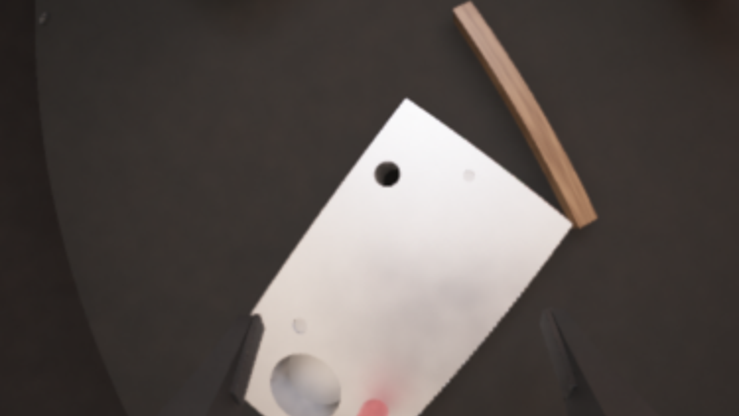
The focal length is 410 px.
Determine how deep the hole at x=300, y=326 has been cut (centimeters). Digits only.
0.3
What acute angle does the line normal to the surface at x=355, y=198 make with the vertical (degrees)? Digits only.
0
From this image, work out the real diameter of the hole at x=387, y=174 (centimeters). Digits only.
1.4
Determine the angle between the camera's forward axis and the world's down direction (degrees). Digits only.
12
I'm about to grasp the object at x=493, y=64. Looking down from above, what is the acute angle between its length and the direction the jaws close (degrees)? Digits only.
64
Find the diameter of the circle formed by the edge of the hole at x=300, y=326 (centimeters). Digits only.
0.9
